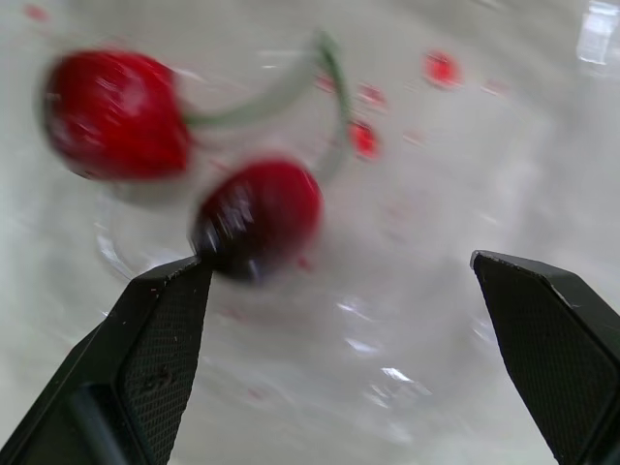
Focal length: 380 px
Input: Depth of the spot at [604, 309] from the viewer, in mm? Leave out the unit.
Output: 65
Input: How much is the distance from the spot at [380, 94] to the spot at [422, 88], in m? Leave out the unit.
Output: 0.013
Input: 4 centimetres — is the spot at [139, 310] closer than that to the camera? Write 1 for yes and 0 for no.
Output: 0
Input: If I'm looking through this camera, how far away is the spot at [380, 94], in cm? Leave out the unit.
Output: 11.0
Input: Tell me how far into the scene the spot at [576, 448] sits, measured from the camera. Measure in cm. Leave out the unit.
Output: 6.4
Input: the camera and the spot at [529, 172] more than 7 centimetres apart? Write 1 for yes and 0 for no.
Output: 1
